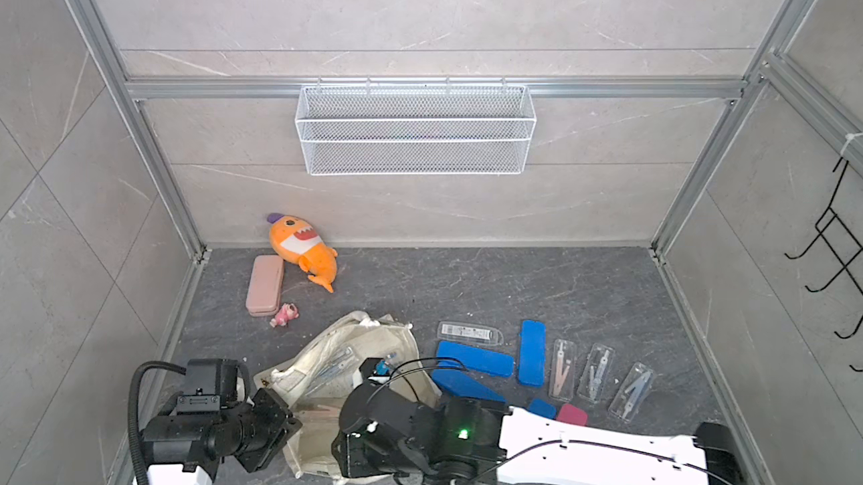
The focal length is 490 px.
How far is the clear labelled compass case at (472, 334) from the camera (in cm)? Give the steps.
Opposite edges: (439, 334), (504, 334)
Actual span ≈ 13.9 cm
Span in the image = 504 − 439 = 65 px
Depth = focal length × actual span / span in the image = 490 × 13.9 / 65 = 104.8 cm
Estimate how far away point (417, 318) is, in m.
1.10
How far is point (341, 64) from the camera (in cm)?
91.3
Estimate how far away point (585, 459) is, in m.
0.45
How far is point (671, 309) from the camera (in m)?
1.13
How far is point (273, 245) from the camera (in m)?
1.14
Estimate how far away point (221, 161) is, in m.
1.08
